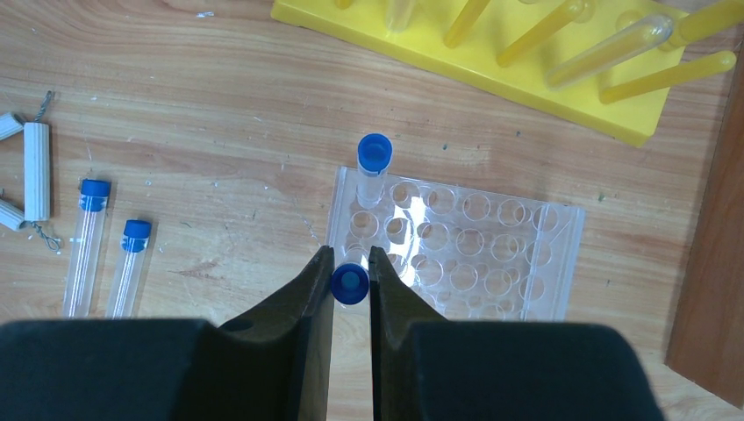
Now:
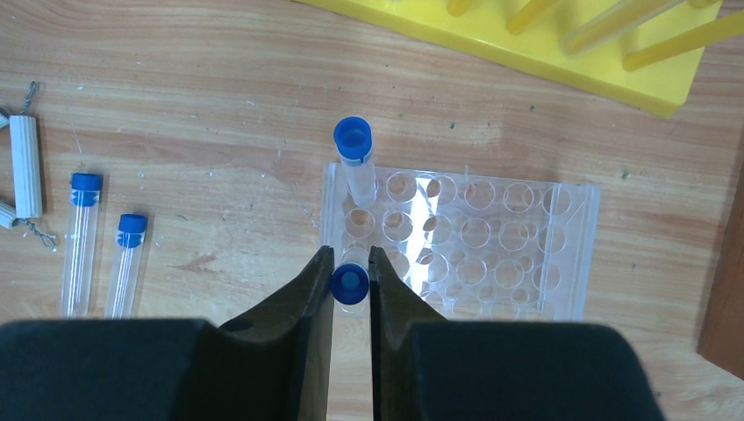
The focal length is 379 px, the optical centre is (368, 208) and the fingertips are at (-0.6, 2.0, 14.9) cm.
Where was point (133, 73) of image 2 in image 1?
[146, 86]
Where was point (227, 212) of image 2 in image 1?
[230, 221]
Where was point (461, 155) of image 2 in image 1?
[452, 174]
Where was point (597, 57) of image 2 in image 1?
[576, 90]
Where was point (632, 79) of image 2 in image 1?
[607, 111]
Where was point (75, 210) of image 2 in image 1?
[82, 214]
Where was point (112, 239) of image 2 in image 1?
[116, 244]
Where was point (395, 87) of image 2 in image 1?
[393, 109]
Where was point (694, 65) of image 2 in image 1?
[662, 101]
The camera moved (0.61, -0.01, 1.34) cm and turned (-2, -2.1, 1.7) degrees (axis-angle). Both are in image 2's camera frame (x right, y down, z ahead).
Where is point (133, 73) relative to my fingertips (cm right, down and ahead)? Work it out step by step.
Same point in image 1: (146, 86)
Lens distortion: small
Without the rotation = (146, 86) rotated by (2, 2.1, -1.7) degrees = (158, 80)
Shift in x = 158 - 133 = 25 px
Pixels from centre = 158 - 368 = -210 px
Depth = (focal length · move right - pixels from centre · move ahead) / shift = (379 · 0.61 - (-210) · 1.34) / 25 = (231.19 - (-281.4)) / 25 = 512.59 / 25 = 20.5 cm
Right of the camera ≈ -12.9 cm
Down from the camera ≈ -7.4 cm
Offset = (right, down, depth) - fingertips = (-12.9, -7.4, 20.5) - (-0.6, 2.0, 14.9) = (-12.3, -9.4, 5.6) cm
Would the fingertips close on that exact spot? no
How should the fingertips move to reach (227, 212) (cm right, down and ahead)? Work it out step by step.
Same point in image 1: (230, 221)
Lens distortion: small
Without the rotation = (230, 221) rotated by (2, 2.1, -1.7) degrees = (246, 212)
Shift in x = 246 - 227 = 19 px
Pixels from centre = 246 - 368 = -122 px
Depth = (focal length · move right - pixels from centre · move ahead) / shift = (379 · 0.61 - (-122) · 1.34) / 19 = (231.19 - (-163.48)) / 19 = 394.67 / 19 = 20.8 cm
Right of the camera = (x - centre x) · depth / focal length = (227 - 368) · 20.8 / 379 = -7.7 cm
Down from the camera = (y - centre y) · depth / focal length = (212 - 208) · 20.8 / 379 = 0.2 cm
Offset = (right, down, depth) - fingertips = (-7.7, 0.2, 20.8) - (-0.6, 2.0, 14.9) = (-7.1, -1.8, 5.9) cm
Would the fingertips close on that exact spot? no
